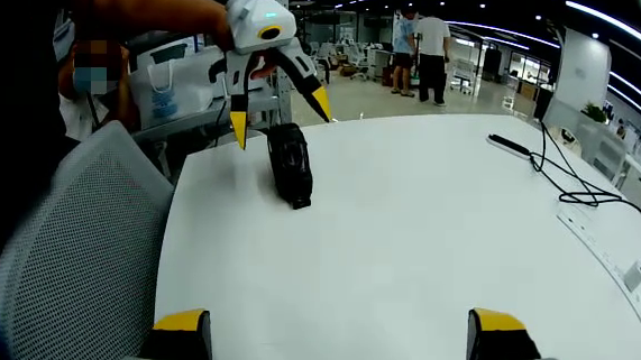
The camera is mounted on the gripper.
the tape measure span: 11 cm.
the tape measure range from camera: 28 cm.
